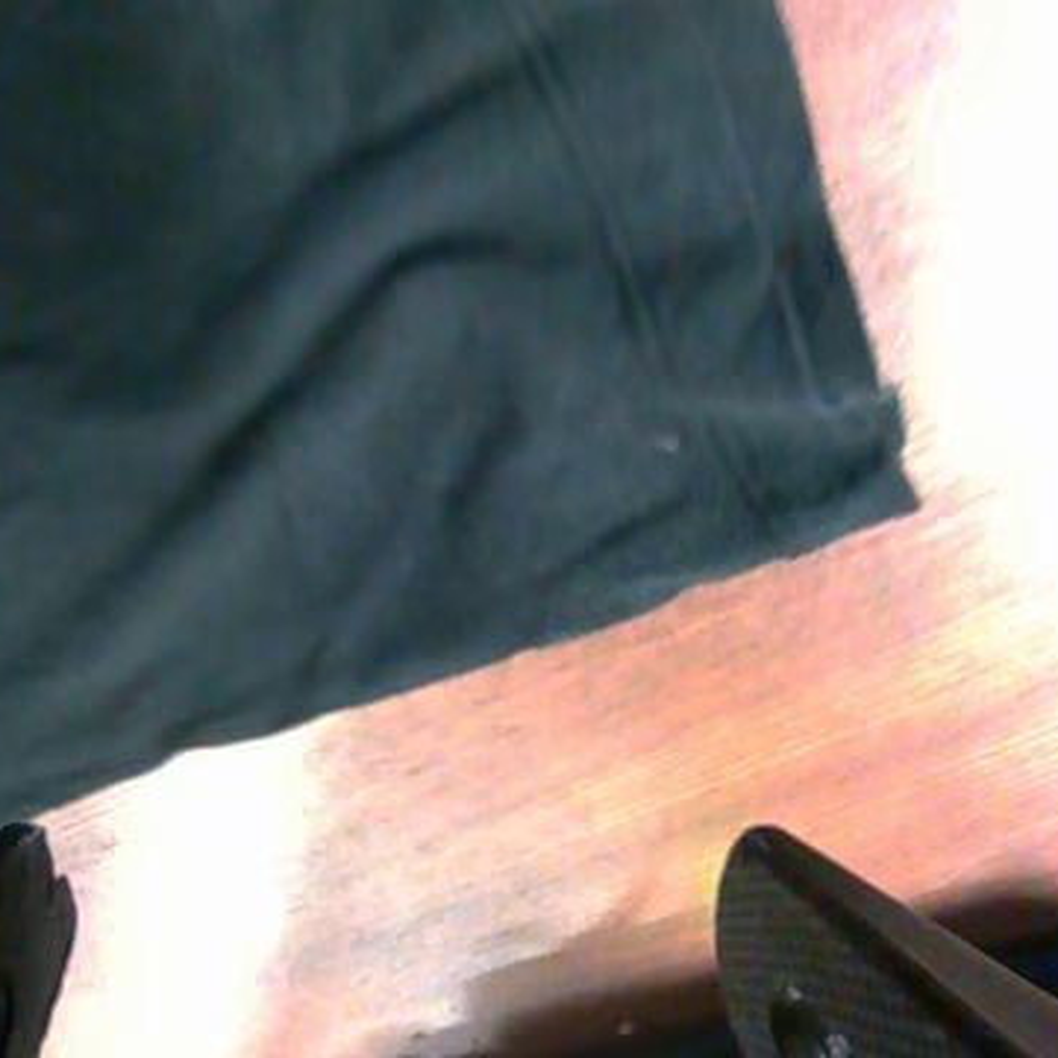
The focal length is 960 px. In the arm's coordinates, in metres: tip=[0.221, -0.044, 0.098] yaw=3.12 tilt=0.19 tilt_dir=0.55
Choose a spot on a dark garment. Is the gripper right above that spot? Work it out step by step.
Dark garment: at (119, 371)
Spot straight below the gripper: (482, 425)
Gap right in the picture ≈ -0.075 m
Gap up in the picture ≈ 0.006 m
Picture right, in the arm's axes = (cos(yaw), sin(yaw)) = (cos(3.12), sin(3.12)) = (-1.000, 0.022)
Picture up, in the arm's axes = (-sin(yaw), cos(yaw)) = (-0.022, -1.000)
Move = gap right × picture right + gap up × picture up = -0.075 × (-1.000, 0.022) + 0.006 × (-0.022, -1.000) = (0.075, -0.008) m
New position = tip + move = (0.221, -0.044) + (0.075, -0.008) = (0.296, -0.052) m
Length of the move = √(0.075² + (-0.008)²) = 0.075 m
Lined up (within 0.02 m)? 0.075 ≥ 0.02, so no
